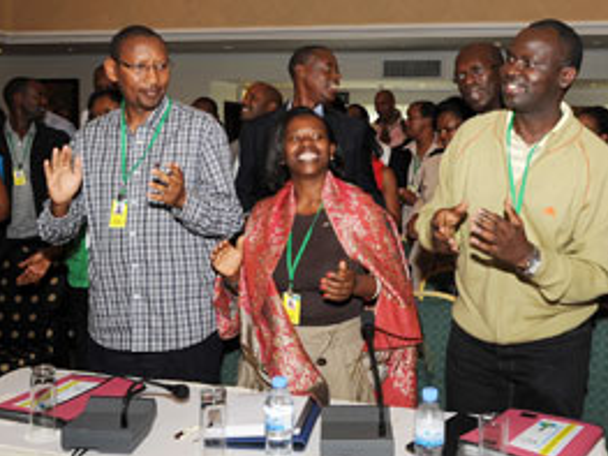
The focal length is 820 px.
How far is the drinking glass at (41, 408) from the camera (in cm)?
205.5
